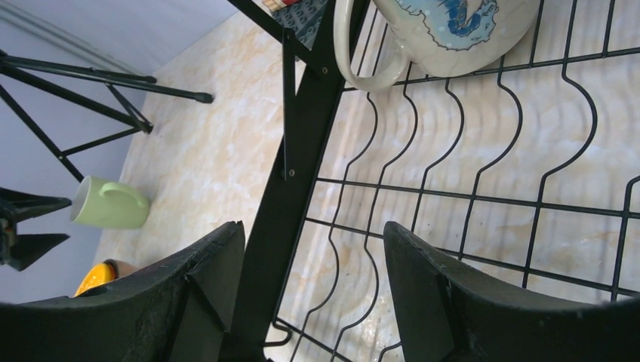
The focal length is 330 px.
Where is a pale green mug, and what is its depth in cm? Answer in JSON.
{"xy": [109, 207], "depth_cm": 53.2}
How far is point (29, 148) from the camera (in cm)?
68.5
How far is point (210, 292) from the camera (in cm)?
10.3
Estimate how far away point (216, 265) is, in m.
0.108
